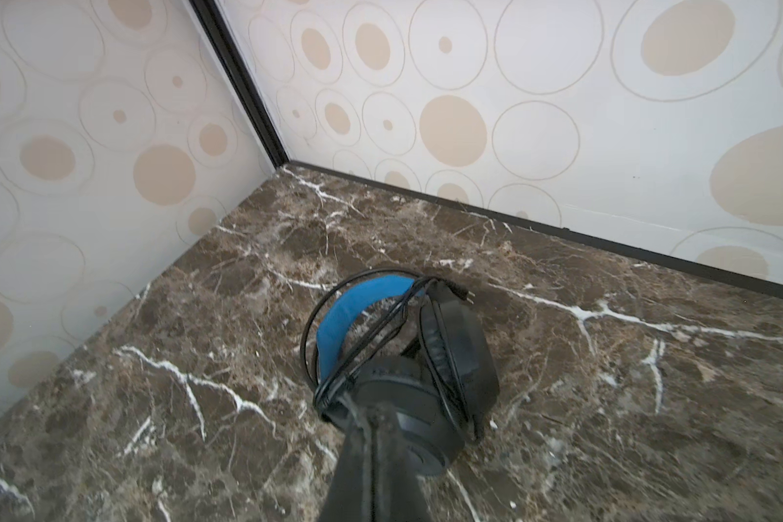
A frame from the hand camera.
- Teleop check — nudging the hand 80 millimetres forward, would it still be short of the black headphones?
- Yes.
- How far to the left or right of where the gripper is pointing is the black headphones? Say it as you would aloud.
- Right fifty-two millimetres.
